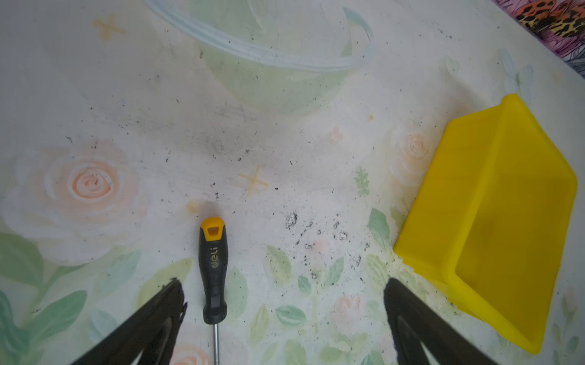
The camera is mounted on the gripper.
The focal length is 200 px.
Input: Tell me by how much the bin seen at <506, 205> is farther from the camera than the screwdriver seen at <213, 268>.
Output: ~0.159 meters.
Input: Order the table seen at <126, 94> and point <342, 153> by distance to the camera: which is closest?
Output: The table seen at <126, 94>.
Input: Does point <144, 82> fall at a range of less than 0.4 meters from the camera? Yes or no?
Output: Yes.
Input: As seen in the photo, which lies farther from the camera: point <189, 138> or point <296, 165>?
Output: Point <296, 165>.
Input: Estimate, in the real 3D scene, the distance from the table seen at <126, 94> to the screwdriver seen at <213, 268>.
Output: ~0.169 meters.
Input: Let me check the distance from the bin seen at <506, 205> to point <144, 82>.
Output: ~0.539 meters.
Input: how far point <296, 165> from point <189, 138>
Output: ~0.114 meters.
